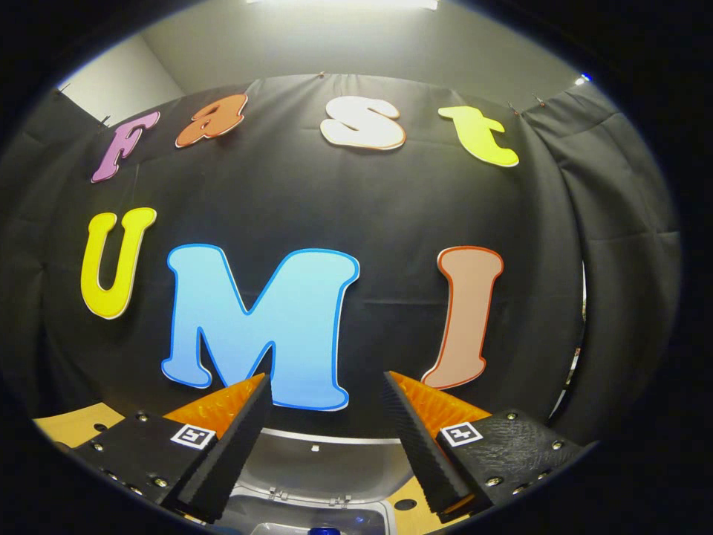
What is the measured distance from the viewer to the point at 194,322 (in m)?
0.31

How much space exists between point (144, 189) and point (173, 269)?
28.6 centimetres

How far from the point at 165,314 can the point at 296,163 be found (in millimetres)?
403

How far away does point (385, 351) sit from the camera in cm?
33.8

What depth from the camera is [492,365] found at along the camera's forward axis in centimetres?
36.5

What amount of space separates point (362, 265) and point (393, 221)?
0.323 feet

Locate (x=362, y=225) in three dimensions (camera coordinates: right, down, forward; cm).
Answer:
(1.1, -7.5, 36.9)

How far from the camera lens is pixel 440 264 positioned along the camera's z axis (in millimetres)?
363

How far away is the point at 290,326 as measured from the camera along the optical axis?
0.32m

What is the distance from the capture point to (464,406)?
0.09 metres

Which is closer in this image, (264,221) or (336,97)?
(264,221)

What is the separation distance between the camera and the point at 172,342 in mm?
306

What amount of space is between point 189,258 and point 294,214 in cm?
20.4

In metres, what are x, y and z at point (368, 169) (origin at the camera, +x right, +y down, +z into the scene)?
(0.027, -0.201, 0.396)

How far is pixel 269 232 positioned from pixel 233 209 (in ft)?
0.30

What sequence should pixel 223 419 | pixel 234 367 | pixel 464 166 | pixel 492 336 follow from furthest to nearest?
1. pixel 464 166
2. pixel 492 336
3. pixel 234 367
4. pixel 223 419

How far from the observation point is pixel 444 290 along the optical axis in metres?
0.36

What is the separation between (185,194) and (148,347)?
1.205 ft

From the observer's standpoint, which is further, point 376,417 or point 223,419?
point 376,417

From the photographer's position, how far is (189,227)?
35.2 centimetres

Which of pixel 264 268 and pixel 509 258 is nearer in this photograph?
pixel 264 268

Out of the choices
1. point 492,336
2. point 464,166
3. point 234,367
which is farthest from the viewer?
point 464,166

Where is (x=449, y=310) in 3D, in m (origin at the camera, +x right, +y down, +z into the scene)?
(0.153, 0.077, 0.357)
